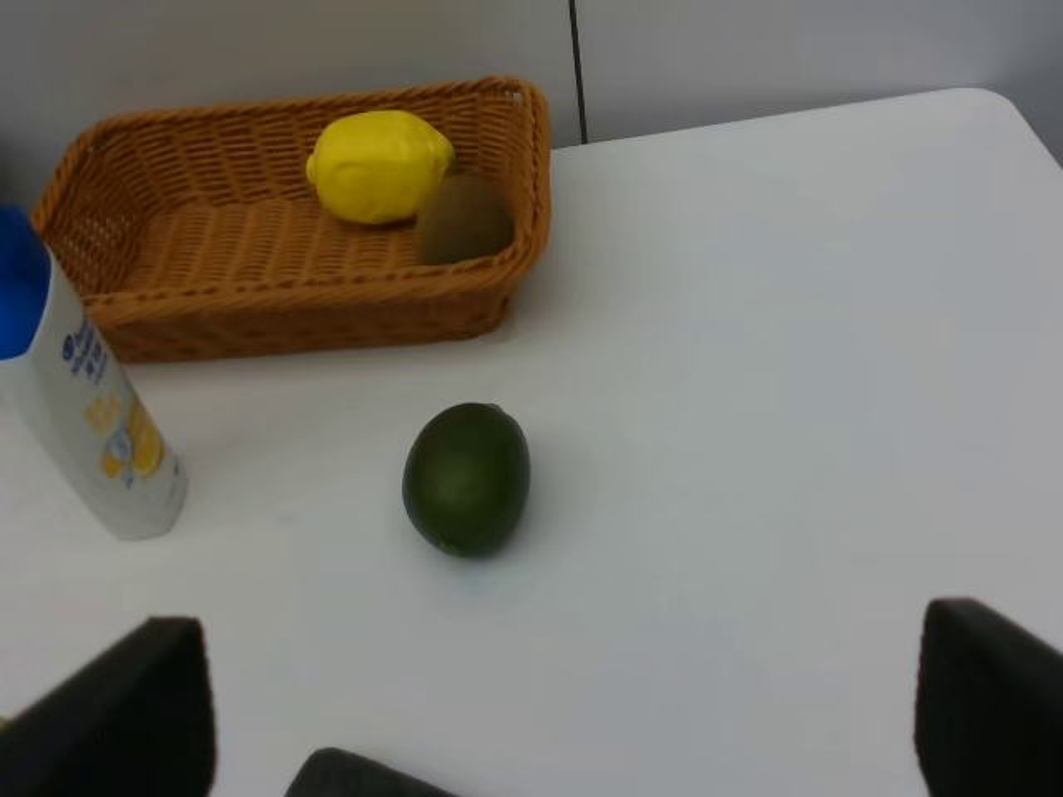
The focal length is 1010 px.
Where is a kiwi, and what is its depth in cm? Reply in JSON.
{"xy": [464, 218], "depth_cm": 53.1}
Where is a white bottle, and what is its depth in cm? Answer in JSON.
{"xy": [92, 415], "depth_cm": 42.1}
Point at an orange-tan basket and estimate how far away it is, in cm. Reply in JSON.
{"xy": [249, 316], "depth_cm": 51.5}
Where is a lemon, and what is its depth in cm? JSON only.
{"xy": [379, 166], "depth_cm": 57.0}
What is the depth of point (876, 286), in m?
0.546
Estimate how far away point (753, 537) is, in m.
0.451
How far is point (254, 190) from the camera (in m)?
0.646
